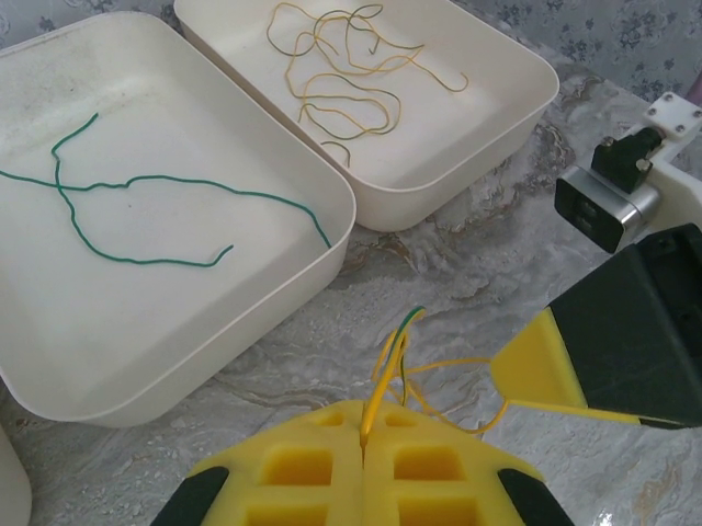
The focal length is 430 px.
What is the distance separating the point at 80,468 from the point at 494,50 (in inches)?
20.82

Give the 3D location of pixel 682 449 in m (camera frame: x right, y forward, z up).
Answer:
(0.247, 0.322, -0.141)

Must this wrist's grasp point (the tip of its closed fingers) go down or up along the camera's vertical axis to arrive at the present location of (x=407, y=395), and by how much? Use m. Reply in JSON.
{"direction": "down", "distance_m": 0.065}

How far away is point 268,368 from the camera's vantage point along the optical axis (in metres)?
0.336

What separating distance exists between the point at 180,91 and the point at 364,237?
26.8cm

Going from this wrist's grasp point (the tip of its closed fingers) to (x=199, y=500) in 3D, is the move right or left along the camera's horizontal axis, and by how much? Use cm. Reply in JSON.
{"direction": "left", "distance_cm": 2.2}

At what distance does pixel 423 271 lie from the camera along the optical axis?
38.8 cm

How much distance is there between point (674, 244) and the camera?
0.140 m

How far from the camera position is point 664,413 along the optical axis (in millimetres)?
127

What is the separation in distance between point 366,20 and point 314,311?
1.380 ft

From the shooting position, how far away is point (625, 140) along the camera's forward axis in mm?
189

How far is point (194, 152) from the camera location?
437mm

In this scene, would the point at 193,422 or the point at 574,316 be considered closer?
the point at 574,316

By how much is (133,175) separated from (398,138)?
0.272 meters

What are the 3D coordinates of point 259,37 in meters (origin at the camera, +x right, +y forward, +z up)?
(-0.121, 0.534, 0.283)

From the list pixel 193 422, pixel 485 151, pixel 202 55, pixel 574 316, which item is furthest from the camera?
pixel 202 55

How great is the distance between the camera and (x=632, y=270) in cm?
13.9

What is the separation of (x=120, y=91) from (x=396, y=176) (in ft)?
1.052

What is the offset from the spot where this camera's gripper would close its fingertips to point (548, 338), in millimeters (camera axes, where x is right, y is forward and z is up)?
(65, 55, 9)

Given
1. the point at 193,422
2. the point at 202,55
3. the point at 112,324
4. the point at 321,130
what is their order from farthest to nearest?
the point at 321,130, the point at 202,55, the point at 112,324, the point at 193,422

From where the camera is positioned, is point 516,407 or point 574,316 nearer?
point 574,316

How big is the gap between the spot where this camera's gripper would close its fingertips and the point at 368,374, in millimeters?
251

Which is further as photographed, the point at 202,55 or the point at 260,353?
the point at 202,55

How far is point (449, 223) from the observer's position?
0.416 meters

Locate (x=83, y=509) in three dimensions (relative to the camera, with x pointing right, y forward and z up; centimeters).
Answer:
(-18.0, 28.1, -16.2)

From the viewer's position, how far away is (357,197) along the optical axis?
35.6 cm

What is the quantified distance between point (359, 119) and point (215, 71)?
0.157 m
